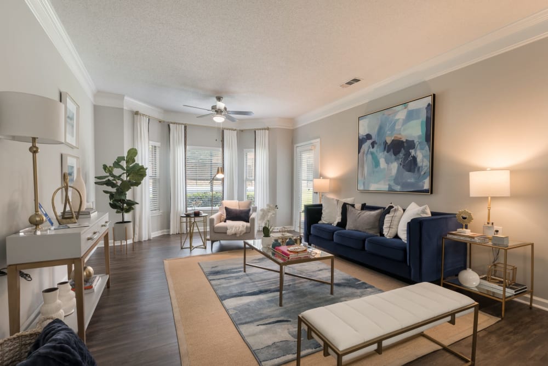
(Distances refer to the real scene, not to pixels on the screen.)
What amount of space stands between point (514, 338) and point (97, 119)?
6.58 metres

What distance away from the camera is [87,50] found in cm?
333

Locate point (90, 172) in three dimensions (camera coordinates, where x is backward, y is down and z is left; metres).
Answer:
(-4.64, -0.20, 3.32)

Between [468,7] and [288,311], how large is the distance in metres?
3.43

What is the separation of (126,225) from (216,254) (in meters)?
1.74

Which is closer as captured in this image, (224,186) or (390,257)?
(390,257)

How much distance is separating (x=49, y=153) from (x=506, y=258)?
4729 mm

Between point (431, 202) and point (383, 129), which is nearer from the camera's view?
point (431, 202)

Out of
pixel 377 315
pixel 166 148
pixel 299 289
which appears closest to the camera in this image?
pixel 377 315

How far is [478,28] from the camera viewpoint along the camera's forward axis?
282 centimetres

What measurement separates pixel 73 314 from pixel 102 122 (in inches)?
156

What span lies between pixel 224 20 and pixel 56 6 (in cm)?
163

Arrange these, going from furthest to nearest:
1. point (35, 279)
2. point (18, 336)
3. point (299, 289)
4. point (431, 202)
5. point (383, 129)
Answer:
point (383, 129) → point (431, 202) → point (299, 289) → point (35, 279) → point (18, 336)

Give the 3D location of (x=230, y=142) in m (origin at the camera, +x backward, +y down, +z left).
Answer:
(-6.90, -1.08, 1.16)

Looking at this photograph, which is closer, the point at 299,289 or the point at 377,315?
the point at 377,315

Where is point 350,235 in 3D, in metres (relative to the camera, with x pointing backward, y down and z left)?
(-3.85, 0.78, -1.15)

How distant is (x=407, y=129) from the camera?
3928 mm

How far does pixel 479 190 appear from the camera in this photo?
273 cm

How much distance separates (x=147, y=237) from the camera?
5613 millimetres

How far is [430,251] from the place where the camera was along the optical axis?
9.65 ft

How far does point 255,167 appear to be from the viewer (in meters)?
6.93

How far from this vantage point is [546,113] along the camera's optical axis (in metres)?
2.59

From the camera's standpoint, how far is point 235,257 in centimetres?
432
